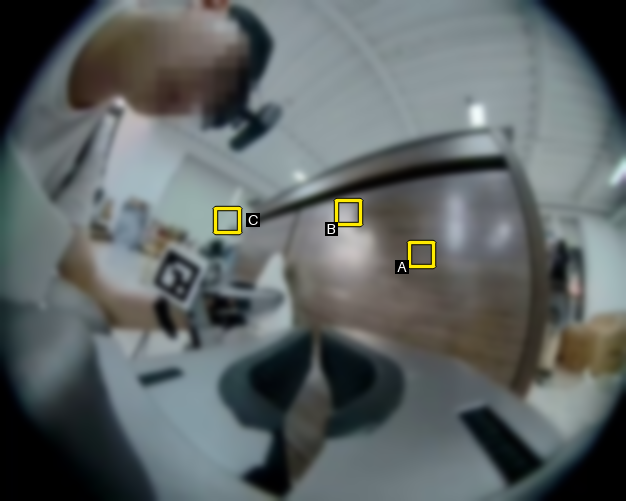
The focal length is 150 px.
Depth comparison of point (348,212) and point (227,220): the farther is point (227,220).
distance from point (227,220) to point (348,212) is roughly 4.5 m
